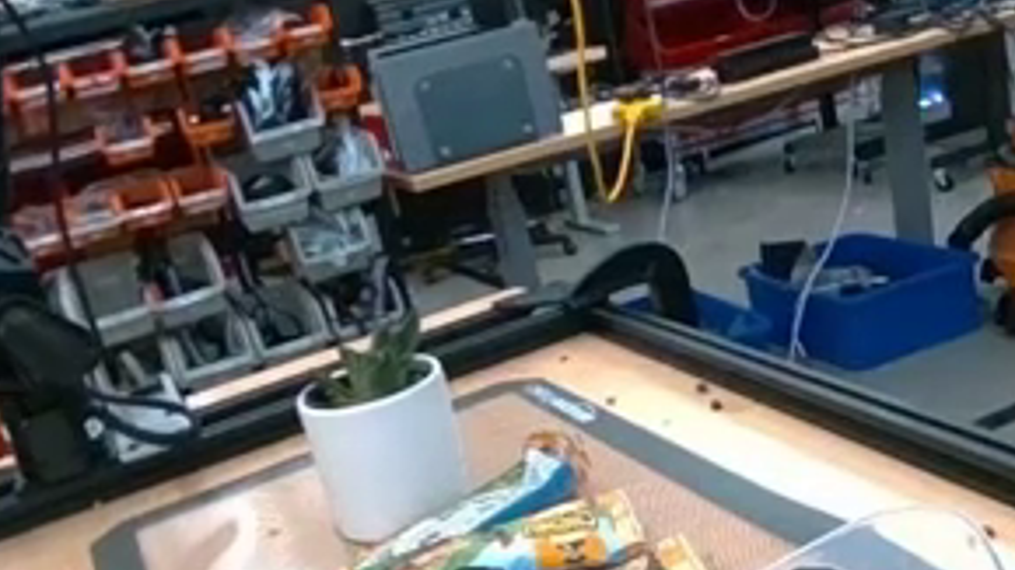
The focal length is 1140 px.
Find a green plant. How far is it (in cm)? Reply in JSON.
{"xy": [376, 375], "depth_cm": 56.6}
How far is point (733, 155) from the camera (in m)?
4.801
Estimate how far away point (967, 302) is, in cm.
282.9
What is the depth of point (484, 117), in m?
2.335
